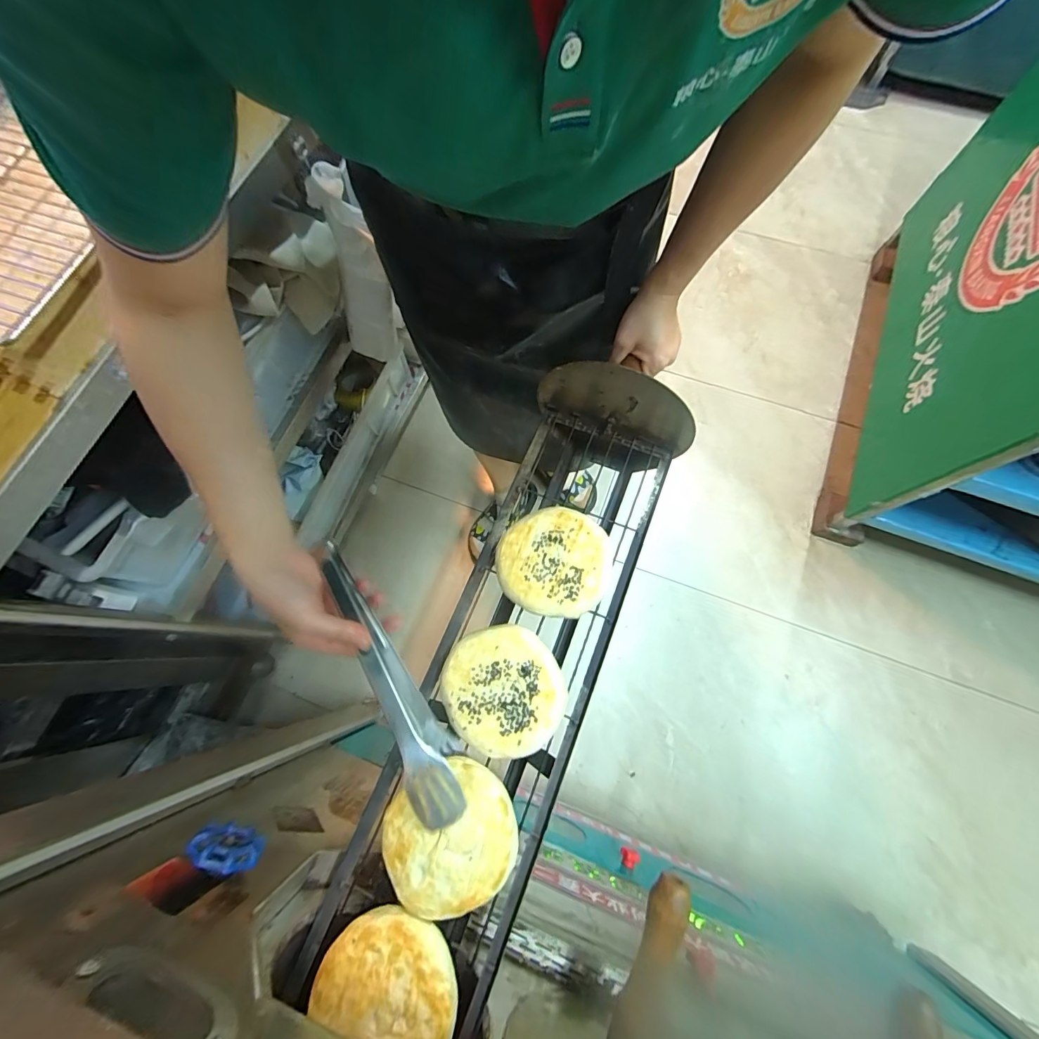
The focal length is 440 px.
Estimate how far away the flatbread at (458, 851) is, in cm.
37.2
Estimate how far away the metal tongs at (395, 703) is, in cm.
41.2
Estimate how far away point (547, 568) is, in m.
0.44
